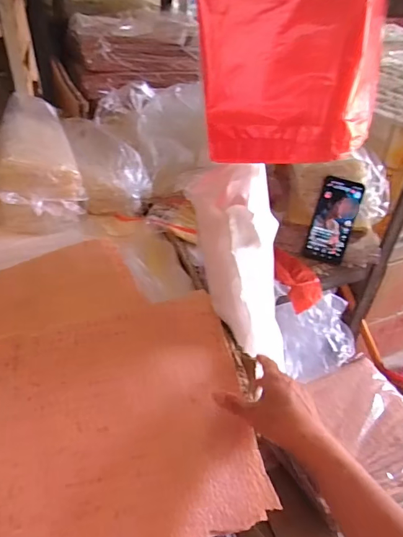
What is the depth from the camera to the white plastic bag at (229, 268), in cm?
53.4
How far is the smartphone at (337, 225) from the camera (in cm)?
77.0
